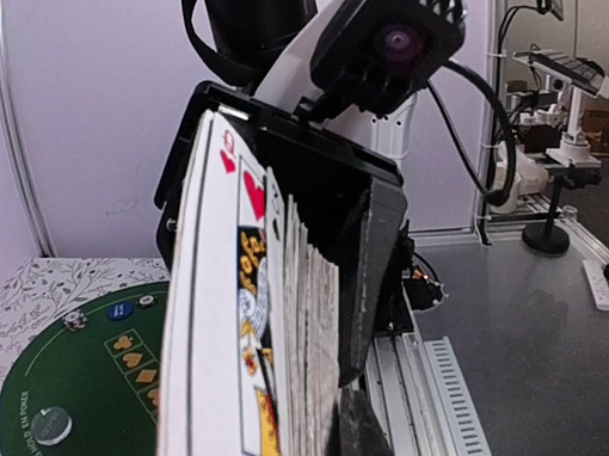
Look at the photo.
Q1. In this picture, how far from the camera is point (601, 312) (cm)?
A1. 56.0 cm, roughly.

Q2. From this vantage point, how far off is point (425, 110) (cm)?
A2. About 74.3 cm.

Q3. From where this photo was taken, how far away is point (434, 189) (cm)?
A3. 81.6 cm from the camera.

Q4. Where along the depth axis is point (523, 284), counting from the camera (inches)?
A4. 26.0 in.

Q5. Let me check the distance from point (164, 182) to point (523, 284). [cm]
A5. They're about 67.8 cm apart.

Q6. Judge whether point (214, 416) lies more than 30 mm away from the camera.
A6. yes

